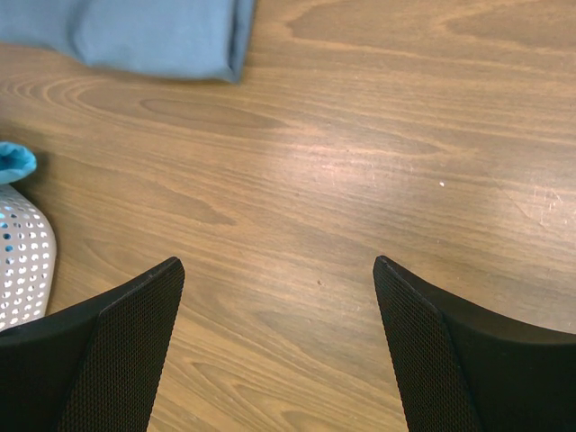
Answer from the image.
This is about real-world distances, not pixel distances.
Please estimate how far the spot at (x=462, y=172) lies from the spot at (x=362, y=252).
about 7.7 centimeters
Please estimate how far the spot at (x=518, y=202) lies from the spot at (x=267, y=58).
about 19.2 centimeters
Please estimate how far the spot at (x=472, y=266) lies from the spot at (x=359, y=371).
about 10.0 centimeters
Find the distance between the spot at (x=126, y=340) and the camera.
about 10.0 centimeters
Find the distance between the spot at (x=362, y=252) and the camera.
about 23.2 centimeters
